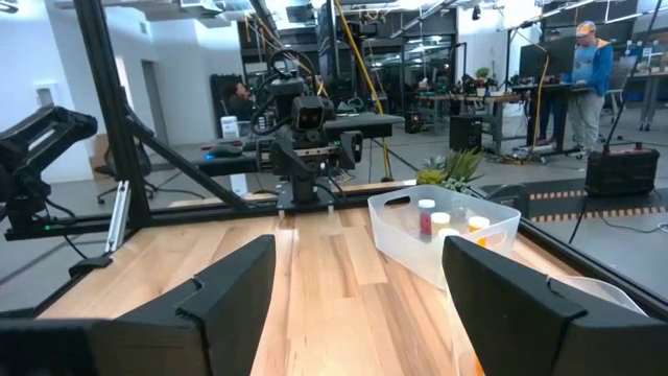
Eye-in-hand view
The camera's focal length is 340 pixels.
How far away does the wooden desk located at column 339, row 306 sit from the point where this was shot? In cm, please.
41.5 cm
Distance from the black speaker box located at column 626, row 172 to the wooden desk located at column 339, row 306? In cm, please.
372.1 cm
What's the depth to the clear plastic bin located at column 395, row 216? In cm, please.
58.6 cm
